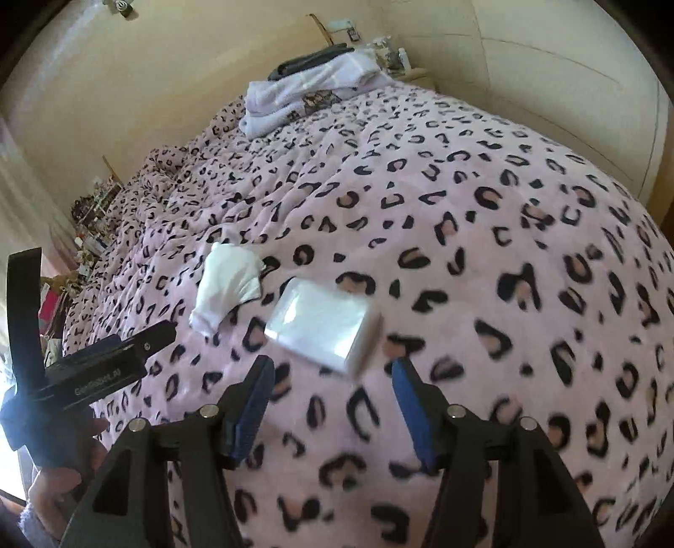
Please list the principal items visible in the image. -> Bed, white cloth item, shiny packet, folded fabrics, gripper
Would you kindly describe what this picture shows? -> A black gripper is held over a bed with a pink leopard-print cover, on which lie a crumpled white cloth item and a shiny rectangular packet.
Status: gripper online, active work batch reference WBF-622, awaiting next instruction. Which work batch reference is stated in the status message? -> WBF-622
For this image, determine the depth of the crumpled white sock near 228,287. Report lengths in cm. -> approx. 27.4 centimetres
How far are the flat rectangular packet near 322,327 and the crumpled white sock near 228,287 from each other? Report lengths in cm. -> approx. 13.5 centimetres
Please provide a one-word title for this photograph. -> Bedroom
